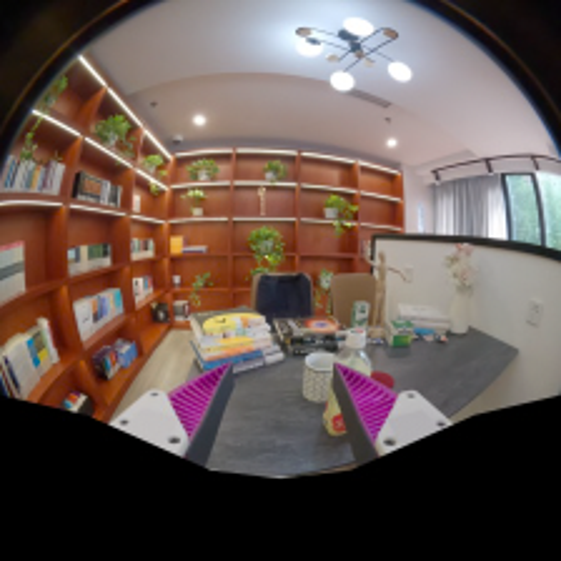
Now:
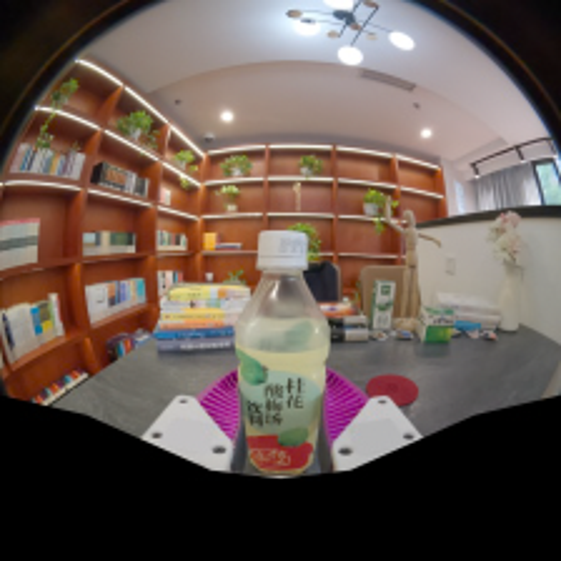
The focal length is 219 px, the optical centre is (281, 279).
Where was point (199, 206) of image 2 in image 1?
[165, 210]
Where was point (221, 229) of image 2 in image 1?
[187, 232]
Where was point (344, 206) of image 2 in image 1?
[305, 209]
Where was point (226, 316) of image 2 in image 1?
[254, 342]
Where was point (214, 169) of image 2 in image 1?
[180, 171]
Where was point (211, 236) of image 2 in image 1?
[178, 240]
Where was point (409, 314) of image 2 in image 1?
[378, 324]
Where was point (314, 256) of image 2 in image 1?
[278, 258]
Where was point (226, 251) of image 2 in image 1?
[192, 254]
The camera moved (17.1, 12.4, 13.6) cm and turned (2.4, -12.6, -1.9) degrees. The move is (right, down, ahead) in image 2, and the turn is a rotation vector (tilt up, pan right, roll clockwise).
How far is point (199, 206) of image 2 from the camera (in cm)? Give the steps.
Same point in image 1: (165, 210)
Lens distortion: too large to triangulate
Estimated depth: about 245.1 cm
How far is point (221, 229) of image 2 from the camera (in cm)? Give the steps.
Same point in image 1: (187, 232)
Lens distortion: too large to triangulate
Estimated depth: about 265.7 cm
